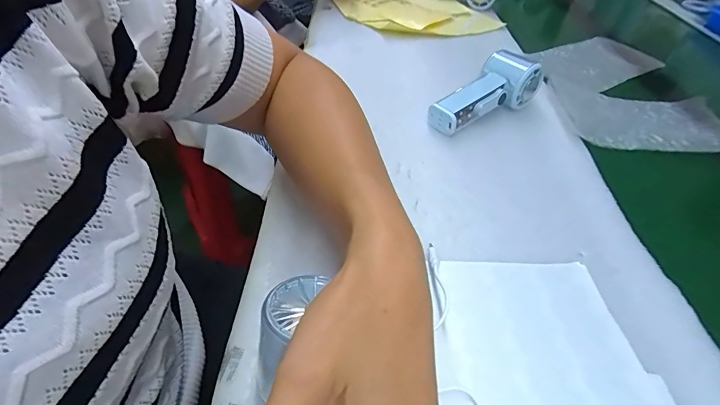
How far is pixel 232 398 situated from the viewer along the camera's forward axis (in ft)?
0.75

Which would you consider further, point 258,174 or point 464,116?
point 258,174

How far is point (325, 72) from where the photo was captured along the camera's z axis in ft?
1.04

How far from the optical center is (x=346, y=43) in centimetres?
69.1

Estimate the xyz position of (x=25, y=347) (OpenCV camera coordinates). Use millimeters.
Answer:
(-138, 60, 157)

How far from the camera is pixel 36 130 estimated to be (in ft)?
0.54

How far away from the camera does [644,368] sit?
25.2 centimetres

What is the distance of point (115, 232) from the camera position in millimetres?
191

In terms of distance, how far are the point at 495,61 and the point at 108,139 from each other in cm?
45.1

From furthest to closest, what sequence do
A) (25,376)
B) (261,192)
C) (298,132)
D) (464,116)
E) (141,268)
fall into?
(261,192) → (464,116) → (298,132) → (141,268) → (25,376)

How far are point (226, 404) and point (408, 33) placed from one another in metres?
0.57

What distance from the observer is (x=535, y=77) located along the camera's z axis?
0.47m

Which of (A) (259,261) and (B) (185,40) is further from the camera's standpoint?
(A) (259,261)

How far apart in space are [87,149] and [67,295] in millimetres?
71

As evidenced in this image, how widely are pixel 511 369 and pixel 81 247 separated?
0.852 feet

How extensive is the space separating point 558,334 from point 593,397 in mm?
42

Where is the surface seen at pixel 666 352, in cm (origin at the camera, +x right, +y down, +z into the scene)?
(20.9, 10.2, 25.9)

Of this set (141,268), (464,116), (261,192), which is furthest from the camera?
(261,192)

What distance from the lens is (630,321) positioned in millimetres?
280

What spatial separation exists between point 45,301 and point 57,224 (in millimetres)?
34

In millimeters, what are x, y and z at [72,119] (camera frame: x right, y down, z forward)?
(-139, -40, 185)

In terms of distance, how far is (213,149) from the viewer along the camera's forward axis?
2.231ft

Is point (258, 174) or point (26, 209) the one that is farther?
point (258, 174)
